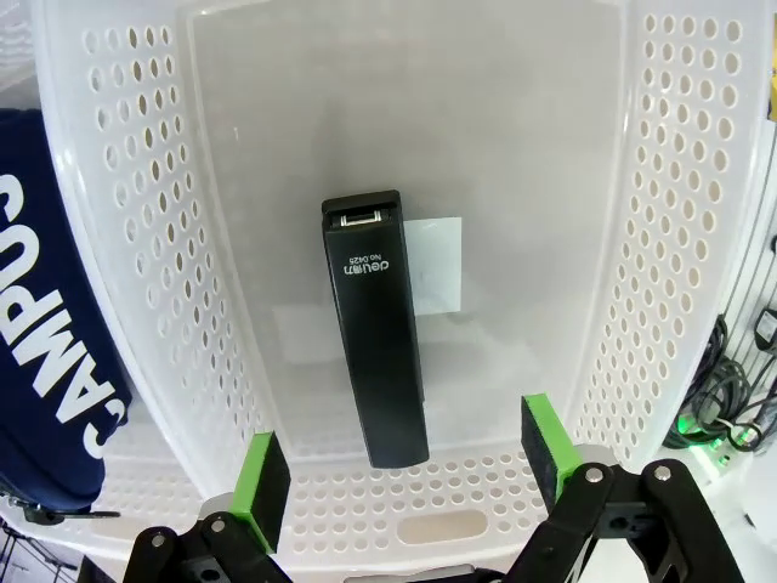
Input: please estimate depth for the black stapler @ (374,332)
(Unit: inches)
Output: approx. 6.5 inches
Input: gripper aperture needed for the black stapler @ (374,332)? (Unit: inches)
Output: approx. 1.1 inches
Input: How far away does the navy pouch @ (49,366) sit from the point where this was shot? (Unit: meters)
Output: approx. 0.160 meters
